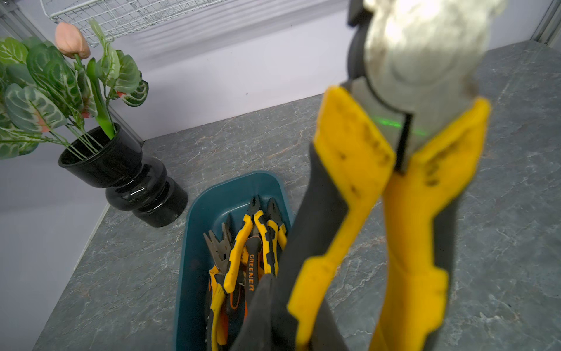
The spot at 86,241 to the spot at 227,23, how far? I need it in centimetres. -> 55.9 centimetres
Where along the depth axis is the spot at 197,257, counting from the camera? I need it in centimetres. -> 30.4 centimetres
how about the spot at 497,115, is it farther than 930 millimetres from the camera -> nope
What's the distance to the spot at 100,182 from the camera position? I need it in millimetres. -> 307 millimetres
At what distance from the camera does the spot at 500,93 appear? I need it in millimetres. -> 412 millimetres
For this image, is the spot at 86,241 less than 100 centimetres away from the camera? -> yep
